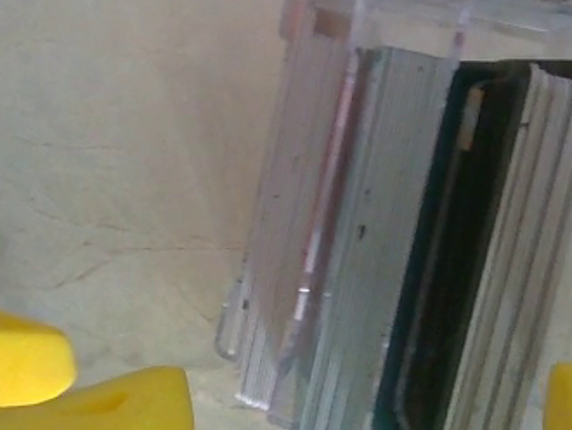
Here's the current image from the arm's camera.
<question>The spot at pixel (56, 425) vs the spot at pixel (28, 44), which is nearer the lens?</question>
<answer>The spot at pixel (56, 425).</answer>
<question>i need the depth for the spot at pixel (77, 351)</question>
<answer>Approx. 24.2 centimetres.</answer>
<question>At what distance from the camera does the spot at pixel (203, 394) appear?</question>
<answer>Approx. 22.8 centimetres.</answer>
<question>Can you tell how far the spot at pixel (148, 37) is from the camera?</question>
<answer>Approx. 21.5 centimetres.</answer>
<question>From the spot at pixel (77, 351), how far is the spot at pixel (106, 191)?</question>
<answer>Approx. 5.6 centimetres.</answer>
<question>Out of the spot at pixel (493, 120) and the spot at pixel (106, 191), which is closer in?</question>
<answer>The spot at pixel (493, 120).</answer>
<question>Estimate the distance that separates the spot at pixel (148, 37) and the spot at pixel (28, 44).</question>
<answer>Approx. 4.5 centimetres.</answer>
